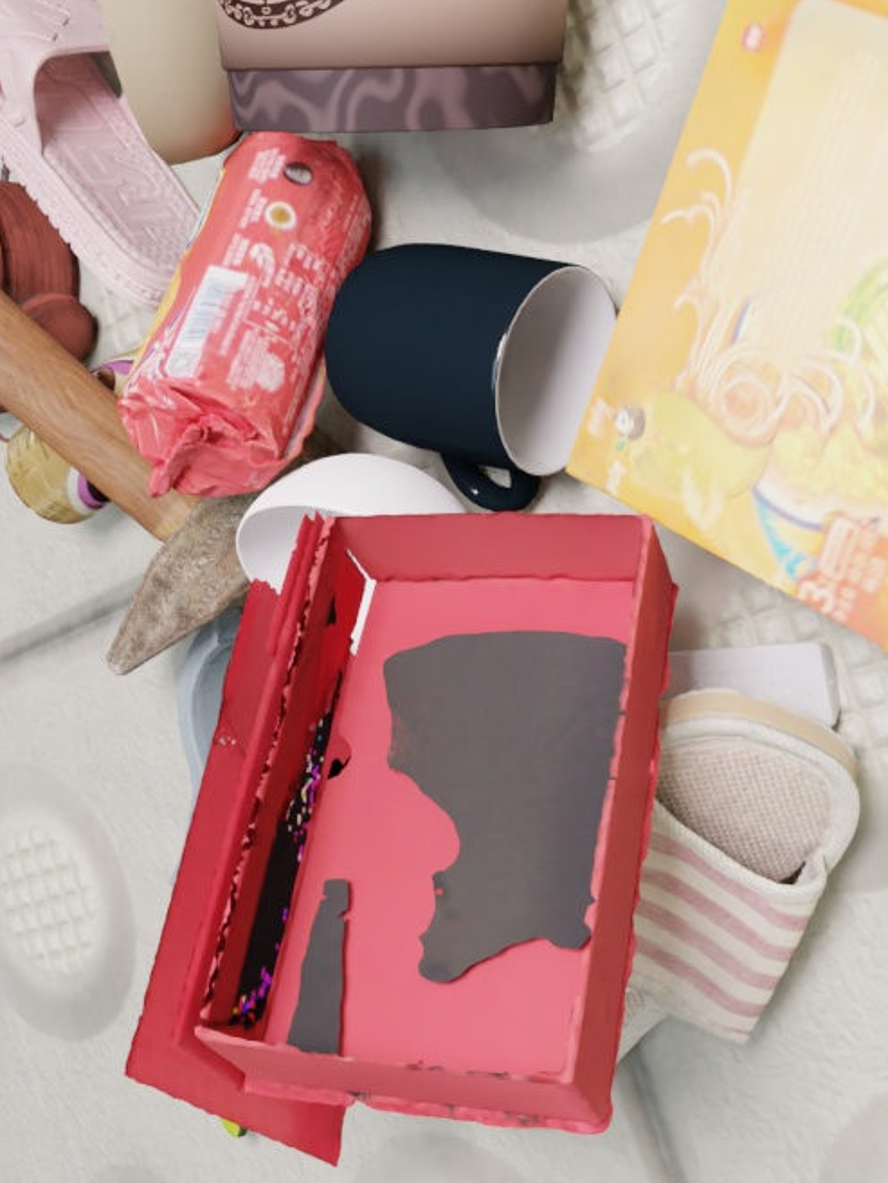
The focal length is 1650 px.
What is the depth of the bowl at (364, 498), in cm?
72.4
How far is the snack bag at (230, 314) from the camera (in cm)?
72.1
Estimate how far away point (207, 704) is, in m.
0.835
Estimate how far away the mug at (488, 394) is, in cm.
68.8
